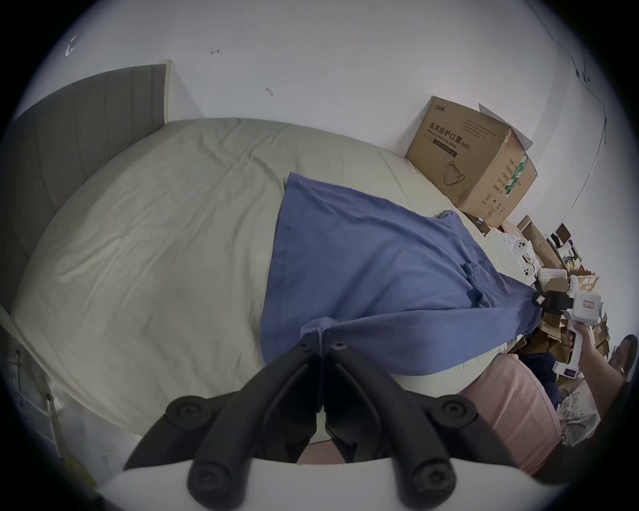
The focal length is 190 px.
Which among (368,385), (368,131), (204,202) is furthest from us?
(368,131)

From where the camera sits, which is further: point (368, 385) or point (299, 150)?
point (299, 150)

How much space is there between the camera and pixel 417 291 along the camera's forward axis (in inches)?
10.90

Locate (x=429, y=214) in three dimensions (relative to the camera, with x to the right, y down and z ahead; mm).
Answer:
(345, -131, 525)

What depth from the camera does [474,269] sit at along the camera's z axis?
14.17 inches

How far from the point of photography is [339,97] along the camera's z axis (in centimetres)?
78.6

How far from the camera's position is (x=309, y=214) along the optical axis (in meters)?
0.336

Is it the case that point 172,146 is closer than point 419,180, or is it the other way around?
point 172,146

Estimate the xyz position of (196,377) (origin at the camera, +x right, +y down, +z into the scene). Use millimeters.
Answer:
(-125, 123, 140)

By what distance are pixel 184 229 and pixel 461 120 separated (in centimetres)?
121.1

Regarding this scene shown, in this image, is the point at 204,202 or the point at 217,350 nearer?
the point at 217,350

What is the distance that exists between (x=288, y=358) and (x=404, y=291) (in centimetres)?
24.0

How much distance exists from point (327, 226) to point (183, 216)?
0.836 feet

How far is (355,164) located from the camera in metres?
0.616

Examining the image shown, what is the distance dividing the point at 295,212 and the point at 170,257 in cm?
22.0

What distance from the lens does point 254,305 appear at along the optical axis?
0.212 meters

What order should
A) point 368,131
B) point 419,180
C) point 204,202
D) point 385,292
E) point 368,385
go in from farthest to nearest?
1. point 368,131
2. point 419,180
3. point 204,202
4. point 385,292
5. point 368,385

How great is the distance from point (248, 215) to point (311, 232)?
0.113 metres

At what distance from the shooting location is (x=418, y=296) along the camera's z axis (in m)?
0.270

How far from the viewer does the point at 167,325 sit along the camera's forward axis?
6.34 inches

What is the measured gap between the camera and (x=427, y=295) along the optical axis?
0.907ft

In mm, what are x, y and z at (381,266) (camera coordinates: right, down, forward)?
(99, 16, 294)

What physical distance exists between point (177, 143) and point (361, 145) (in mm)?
855
